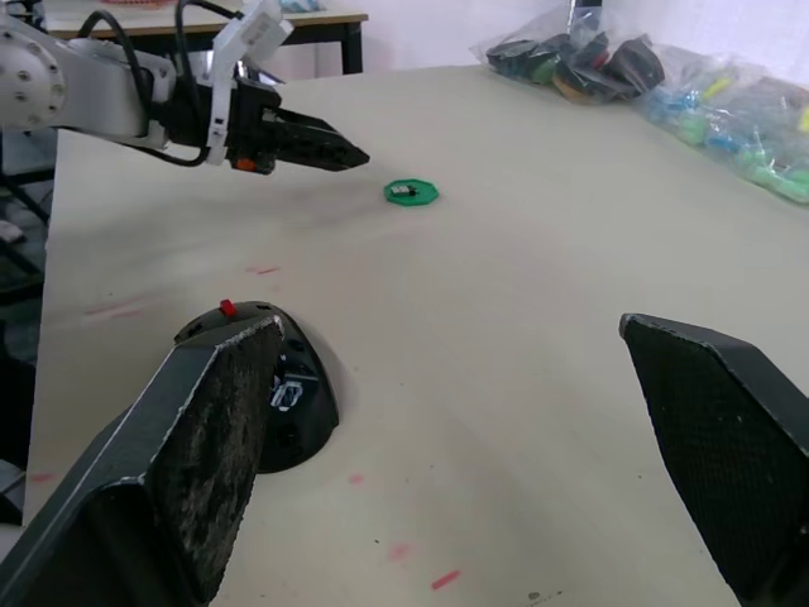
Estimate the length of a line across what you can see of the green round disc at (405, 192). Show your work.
Actual size ≈ 4.6 cm
Opposite edges: (384, 192), (437, 192)
Size in the image = 437 - 384 = 53 px
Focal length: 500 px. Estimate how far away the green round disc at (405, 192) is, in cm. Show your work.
Distance from the camera = focal length × actual size / size in the image = 500 × 4.6 / 53 = 43.4 cm
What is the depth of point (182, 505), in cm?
6.0
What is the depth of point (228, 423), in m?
0.073
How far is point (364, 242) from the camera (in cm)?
36.7
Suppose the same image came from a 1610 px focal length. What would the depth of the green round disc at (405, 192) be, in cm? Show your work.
Distance from the camera = focal length × actual size / size in the image = 1610 × 4.6 / 53 = 139.7 cm
